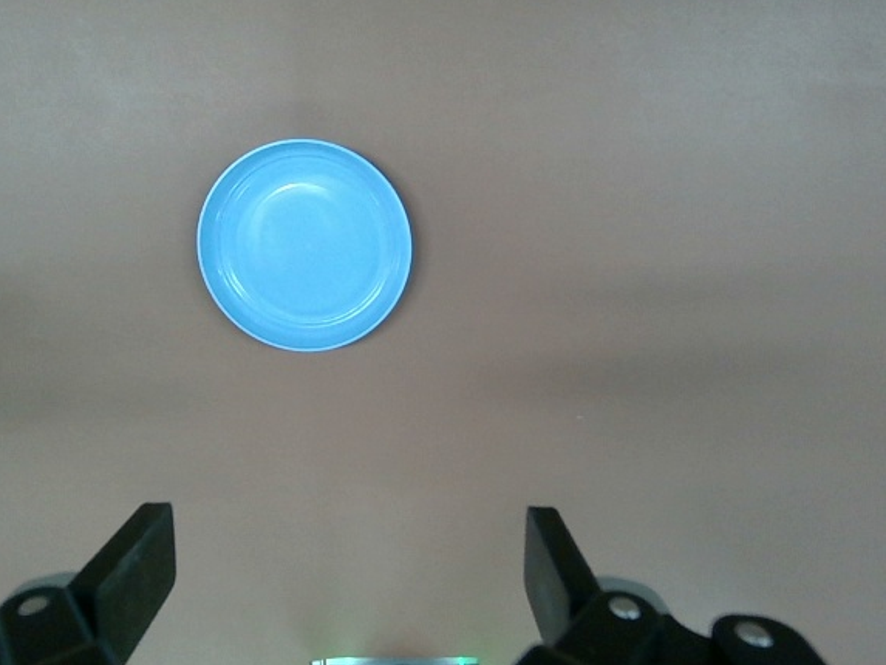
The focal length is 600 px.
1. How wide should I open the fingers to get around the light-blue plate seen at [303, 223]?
roughly 197 mm
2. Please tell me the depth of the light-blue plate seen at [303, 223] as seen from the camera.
roughly 564 mm
